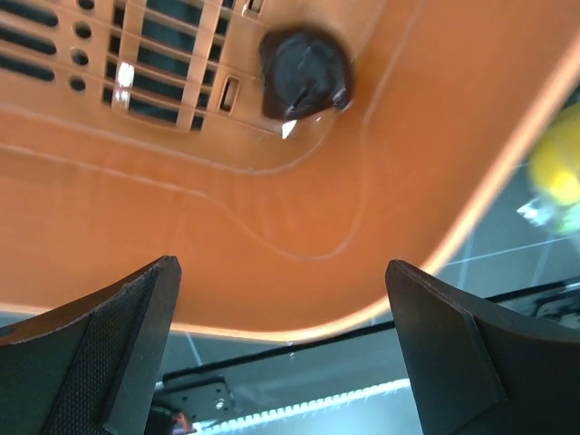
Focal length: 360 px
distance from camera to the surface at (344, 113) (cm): 25.4
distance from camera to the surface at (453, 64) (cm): 17.1
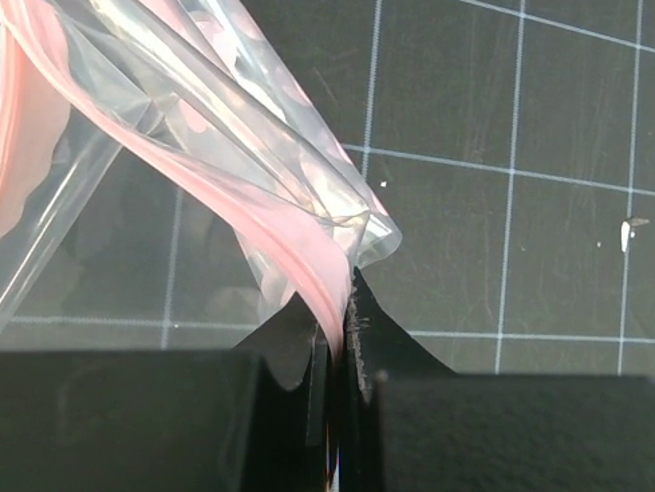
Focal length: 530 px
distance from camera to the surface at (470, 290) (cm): 33.7
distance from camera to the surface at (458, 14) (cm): 33.0
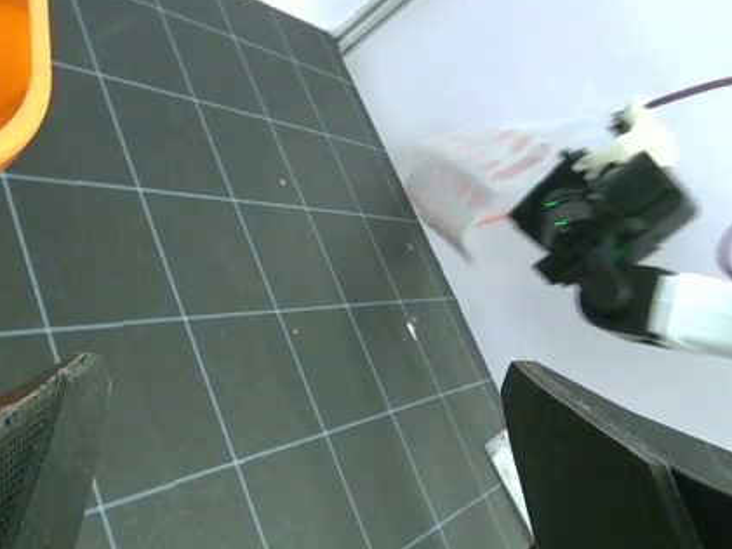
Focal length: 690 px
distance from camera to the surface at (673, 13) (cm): 79.1
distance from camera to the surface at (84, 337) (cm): 40.8
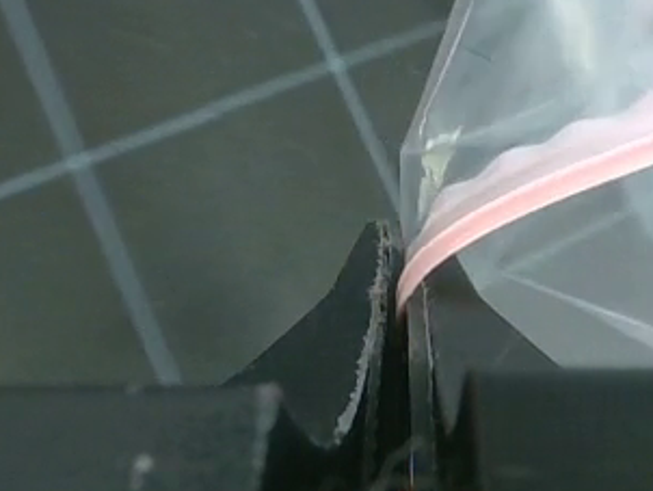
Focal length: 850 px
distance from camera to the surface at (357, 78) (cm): 35.1
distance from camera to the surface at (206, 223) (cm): 33.3
